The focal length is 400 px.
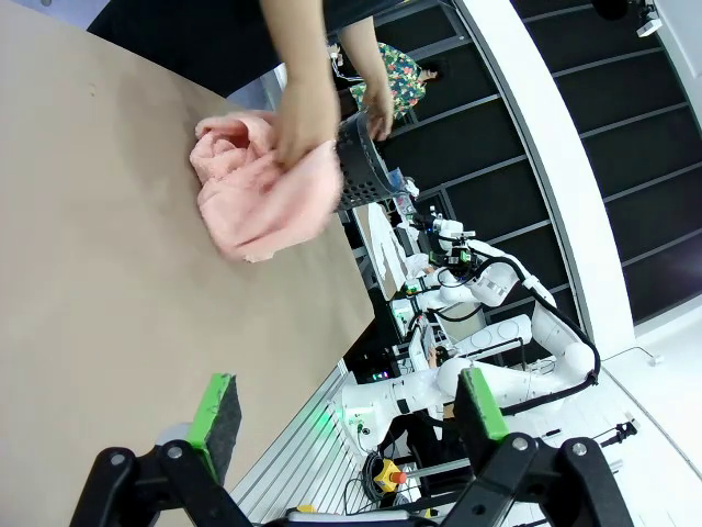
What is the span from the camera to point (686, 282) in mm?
3609

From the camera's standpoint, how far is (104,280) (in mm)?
336

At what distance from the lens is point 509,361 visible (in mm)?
4633

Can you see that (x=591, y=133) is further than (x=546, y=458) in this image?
Yes

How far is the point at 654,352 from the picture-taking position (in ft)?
10.61

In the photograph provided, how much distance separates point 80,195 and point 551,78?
488.0 centimetres

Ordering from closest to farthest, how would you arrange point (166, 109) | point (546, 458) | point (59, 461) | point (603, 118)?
point (546, 458)
point (59, 461)
point (166, 109)
point (603, 118)

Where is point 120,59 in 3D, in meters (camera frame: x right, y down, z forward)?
(-0.316, -0.289, 0.431)

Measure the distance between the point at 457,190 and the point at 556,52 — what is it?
7.062ft

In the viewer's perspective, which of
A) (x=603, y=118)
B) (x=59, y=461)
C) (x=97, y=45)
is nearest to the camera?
(x=59, y=461)

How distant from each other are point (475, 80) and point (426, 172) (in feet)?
4.39

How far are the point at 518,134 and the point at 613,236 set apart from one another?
5.407 feet

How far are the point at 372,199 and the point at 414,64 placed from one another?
241.8cm

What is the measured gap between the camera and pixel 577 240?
13.131 feet

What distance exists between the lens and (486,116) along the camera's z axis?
14.385 ft

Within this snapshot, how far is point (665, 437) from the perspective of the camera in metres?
2.03

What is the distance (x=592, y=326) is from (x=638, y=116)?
255.5 centimetres

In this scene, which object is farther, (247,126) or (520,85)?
(520,85)

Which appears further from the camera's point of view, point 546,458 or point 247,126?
point 247,126

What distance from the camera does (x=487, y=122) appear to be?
172.97 inches

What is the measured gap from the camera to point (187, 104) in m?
0.58

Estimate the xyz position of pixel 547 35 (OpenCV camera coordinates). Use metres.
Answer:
(2.362, -2.796, 3.776)

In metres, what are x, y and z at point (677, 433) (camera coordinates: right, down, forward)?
(2.342, 1.164, 1.981)
